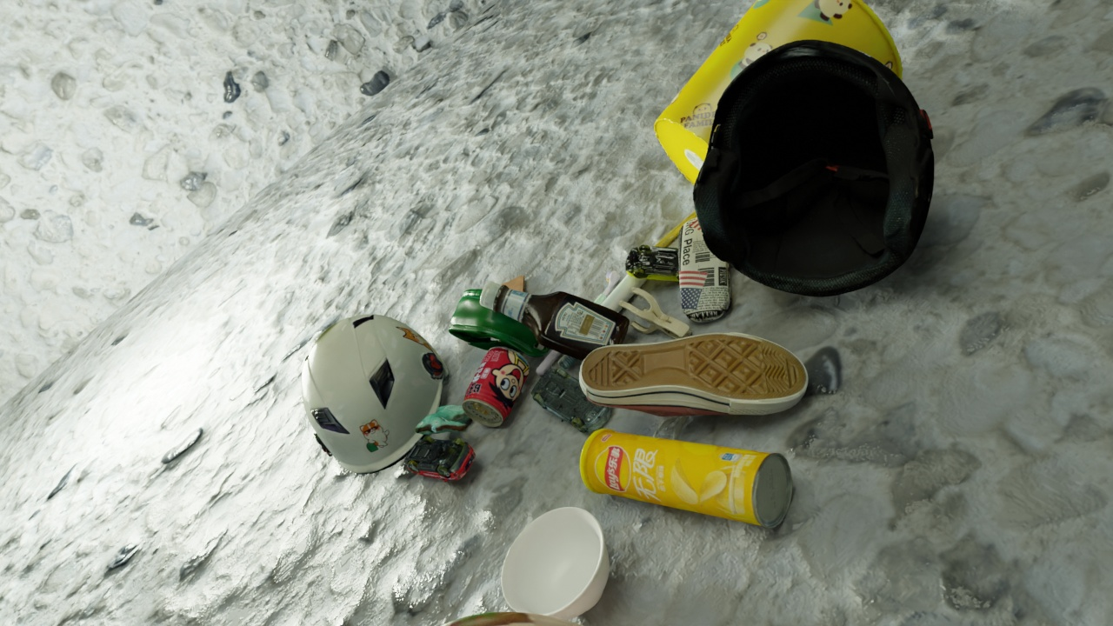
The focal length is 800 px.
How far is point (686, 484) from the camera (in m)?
0.768
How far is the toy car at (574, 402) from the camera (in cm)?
100.6
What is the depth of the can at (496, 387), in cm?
108.9
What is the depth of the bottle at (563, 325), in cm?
104.9
